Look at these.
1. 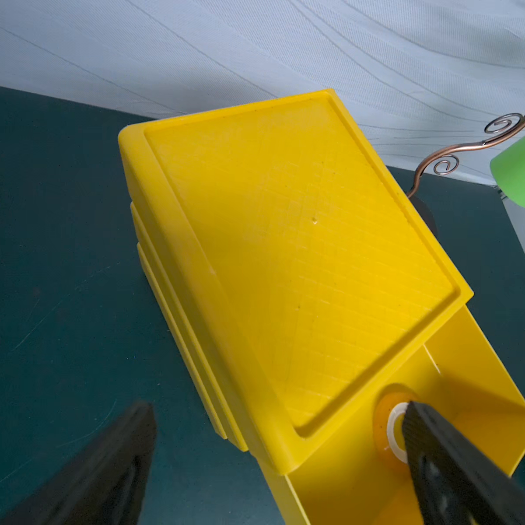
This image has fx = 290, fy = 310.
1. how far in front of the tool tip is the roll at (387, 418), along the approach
Roughly 0.088 m.
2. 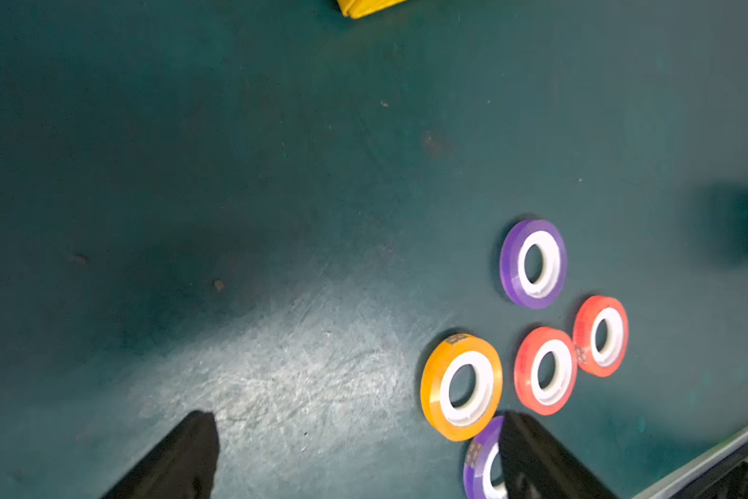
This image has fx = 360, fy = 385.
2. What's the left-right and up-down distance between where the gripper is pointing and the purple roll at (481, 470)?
Right by 0.068 m, down by 0.120 m.
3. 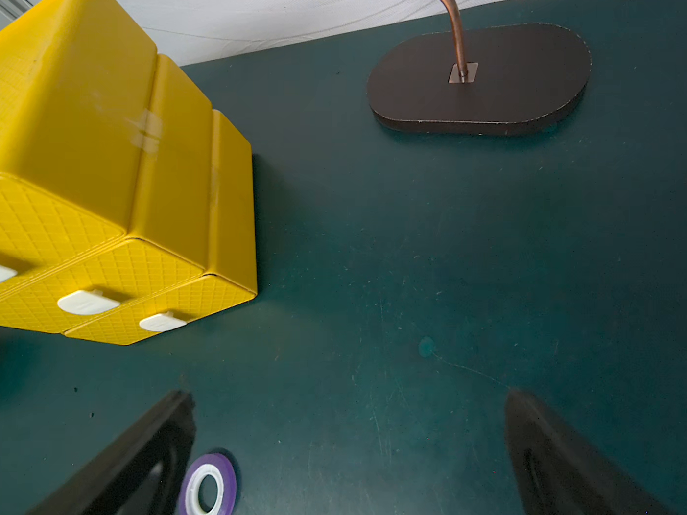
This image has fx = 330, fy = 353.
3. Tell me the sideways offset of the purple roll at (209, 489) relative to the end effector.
Left by 0.115 m.
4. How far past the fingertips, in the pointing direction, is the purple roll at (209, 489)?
Roughly 0.098 m.
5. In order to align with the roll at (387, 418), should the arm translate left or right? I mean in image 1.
Right.
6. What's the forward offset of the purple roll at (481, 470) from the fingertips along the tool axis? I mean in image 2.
Roughly 0.063 m.
